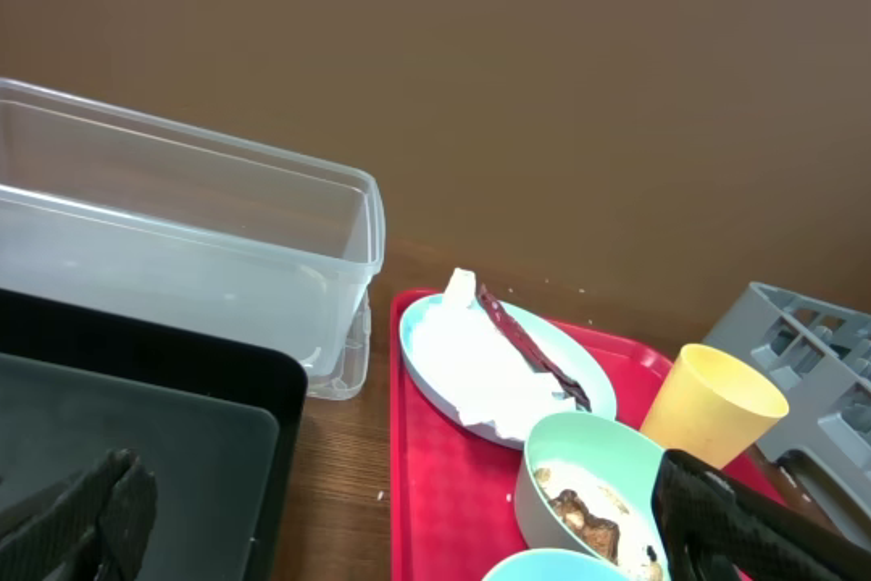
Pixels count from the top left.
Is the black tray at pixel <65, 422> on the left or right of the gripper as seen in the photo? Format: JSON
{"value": "left"}
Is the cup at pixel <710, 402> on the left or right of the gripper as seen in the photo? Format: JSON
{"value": "right"}
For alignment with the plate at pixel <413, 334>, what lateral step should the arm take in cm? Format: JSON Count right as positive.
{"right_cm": 0.8}
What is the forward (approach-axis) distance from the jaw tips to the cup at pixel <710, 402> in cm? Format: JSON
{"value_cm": 21.2}
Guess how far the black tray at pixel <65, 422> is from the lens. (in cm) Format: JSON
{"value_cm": 27.9}
